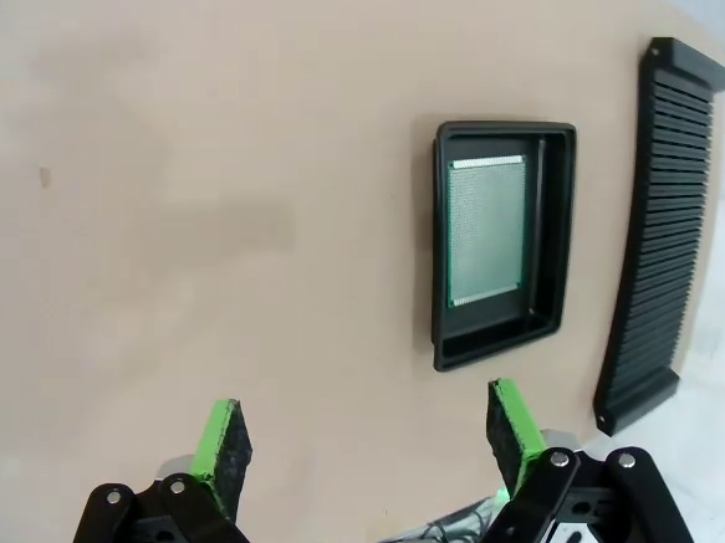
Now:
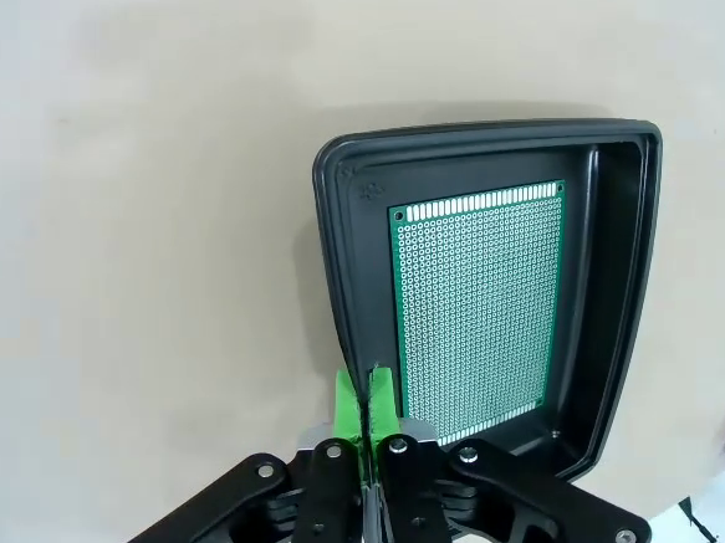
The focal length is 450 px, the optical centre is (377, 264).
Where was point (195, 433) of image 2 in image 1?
[182, 365]
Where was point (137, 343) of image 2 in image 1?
[152, 303]
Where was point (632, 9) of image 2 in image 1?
[451, 93]
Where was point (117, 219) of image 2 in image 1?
[147, 227]
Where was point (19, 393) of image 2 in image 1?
[62, 344]
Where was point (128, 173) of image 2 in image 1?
[155, 200]
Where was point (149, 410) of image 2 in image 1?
[154, 349]
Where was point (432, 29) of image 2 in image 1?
[322, 121]
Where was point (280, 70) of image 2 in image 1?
[240, 146]
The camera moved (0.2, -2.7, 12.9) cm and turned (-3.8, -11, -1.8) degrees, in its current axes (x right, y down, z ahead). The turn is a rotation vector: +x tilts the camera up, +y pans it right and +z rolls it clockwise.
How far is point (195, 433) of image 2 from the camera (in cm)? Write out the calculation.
In image 1: (182, 365)
Lens distortion: too large to triangulate
Estimated depth ≈ 17.4 cm
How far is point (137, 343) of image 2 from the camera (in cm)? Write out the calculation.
In image 1: (152, 303)
Lens distortion: too large to triangulate
Estimated depth ≈ 15.4 cm
